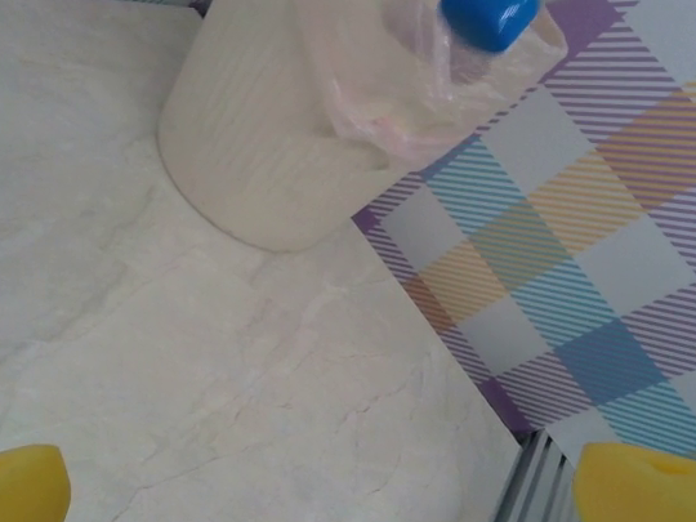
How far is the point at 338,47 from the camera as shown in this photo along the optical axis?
0.341 metres

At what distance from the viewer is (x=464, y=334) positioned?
0.697m

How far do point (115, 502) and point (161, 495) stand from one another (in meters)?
0.030

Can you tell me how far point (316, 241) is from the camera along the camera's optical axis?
1.704 feet

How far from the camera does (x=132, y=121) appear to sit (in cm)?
48.6

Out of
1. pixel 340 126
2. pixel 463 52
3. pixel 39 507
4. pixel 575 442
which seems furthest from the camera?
pixel 575 442

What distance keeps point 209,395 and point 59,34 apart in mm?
386

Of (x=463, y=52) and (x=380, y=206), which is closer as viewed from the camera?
(x=463, y=52)

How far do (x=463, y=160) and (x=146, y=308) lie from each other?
1.364 ft

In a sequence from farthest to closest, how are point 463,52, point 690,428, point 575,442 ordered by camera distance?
point 575,442
point 690,428
point 463,52

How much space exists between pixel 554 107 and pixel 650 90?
87mm

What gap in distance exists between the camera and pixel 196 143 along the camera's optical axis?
1.455ft

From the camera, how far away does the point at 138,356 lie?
36.2 centimetres

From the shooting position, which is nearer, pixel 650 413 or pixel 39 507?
pixel 39 507

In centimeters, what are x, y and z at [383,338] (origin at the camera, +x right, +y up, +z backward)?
(3.8, -8.6, -56.0)

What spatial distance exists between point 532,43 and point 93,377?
0.366m

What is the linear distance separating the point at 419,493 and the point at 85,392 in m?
0.312

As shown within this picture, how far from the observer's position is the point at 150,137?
490 millimetres

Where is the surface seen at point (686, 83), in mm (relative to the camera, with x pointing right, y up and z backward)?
(321, 169, -505)

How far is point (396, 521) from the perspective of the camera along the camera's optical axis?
0.435 m

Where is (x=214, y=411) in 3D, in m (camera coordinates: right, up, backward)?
(-0.102, -0.116, -0.378)

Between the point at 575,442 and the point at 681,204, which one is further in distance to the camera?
the point at 575,442

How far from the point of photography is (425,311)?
717 mm
